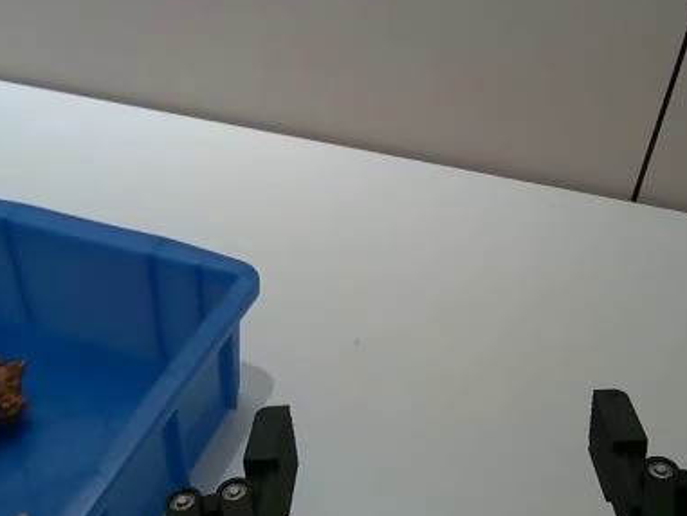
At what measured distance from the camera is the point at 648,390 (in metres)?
0.375

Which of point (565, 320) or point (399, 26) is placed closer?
point (565, 320)

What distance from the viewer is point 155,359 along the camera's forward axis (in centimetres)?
36.7

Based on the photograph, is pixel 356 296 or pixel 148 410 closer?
pixel 148 410

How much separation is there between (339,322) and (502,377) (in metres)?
0.096

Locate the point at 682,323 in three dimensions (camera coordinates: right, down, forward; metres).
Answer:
(0.210, 0.041, 0.420)

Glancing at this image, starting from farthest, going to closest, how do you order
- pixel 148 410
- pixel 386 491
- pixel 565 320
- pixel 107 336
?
pixel 565 320 → pixel 107 336 → pixel 386 491 → pixel 148 410

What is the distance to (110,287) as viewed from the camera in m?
0.349

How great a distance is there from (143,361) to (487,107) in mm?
309

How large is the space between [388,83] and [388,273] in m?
0.169

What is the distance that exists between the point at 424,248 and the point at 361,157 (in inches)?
4.62

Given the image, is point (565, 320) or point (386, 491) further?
point (565, 320)

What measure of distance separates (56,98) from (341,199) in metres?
0.260

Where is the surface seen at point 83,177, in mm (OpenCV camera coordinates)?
(-177, -56, 508)

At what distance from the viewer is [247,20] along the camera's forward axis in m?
0.538

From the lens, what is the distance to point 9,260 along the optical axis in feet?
1.181

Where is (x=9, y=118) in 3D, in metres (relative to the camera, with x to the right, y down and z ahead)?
(-0.252, -0.107, 0.565)

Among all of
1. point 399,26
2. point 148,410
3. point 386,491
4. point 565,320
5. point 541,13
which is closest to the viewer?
point 148,410

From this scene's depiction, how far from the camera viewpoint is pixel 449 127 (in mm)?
543

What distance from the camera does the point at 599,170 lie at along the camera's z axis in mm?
530

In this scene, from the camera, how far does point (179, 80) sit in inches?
22.88

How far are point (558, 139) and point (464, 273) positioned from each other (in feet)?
0.502

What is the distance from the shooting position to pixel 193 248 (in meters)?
0.333
